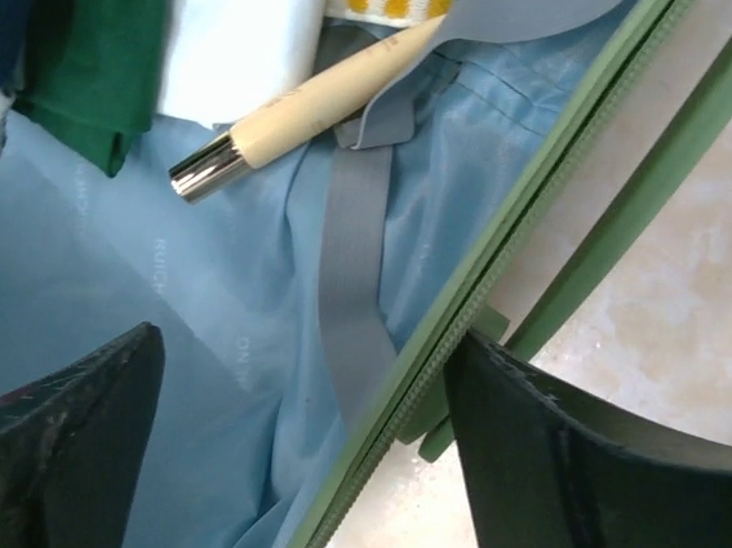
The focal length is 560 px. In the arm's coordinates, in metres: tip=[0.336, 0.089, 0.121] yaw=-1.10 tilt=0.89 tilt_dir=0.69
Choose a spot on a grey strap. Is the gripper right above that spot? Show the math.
Grey strap: pixel (519, 10)
Where the gripper would land: (343, 315)
Gap right in the image: about 0.058 m
Gap up in the image: about 0.094 m
Image right, in the arm's axes = (cos(yaw), sin(yaw)) = (cos(-1.10), sin(-1.10)) = (0.454, -0.891)
Image up, in the arm's axes = (-sin(yaw), cos(yaw)) = (0.891, 0.454)
Move = gap right * image right + gap up * image up = 0.058 * (0.454, -0.891) + 0.094 * (0.891, 0.454) = (0.110, -0.009) m
New position = tip + move = (0.336, 0.089) + (0.110, -0.009) = (0.446, 0.080) m
Distance to move = sqrt(0.110^2 + (-0.009)^2) = 0.110 m
Lined up (within 0.02 m)? 0.110 >= 0.02, so no
